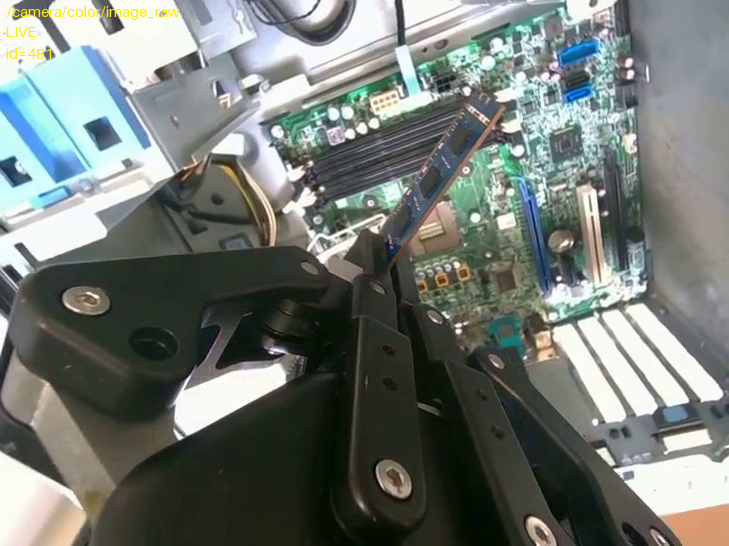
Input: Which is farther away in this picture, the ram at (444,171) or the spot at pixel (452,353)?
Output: The ram at (444,171).
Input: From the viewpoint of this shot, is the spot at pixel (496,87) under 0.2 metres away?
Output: Nope.
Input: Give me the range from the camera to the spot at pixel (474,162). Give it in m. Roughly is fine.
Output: 0.33 metres.
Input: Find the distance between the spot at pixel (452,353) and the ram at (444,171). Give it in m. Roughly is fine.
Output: 0.06 metres.
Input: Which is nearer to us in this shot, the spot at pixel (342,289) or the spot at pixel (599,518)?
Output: The spot at pixel (599,518).
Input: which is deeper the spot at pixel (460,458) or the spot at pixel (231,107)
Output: The spot at pixel (231,107).
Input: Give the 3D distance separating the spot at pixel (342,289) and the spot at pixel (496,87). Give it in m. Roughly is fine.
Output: 0.24 metres.
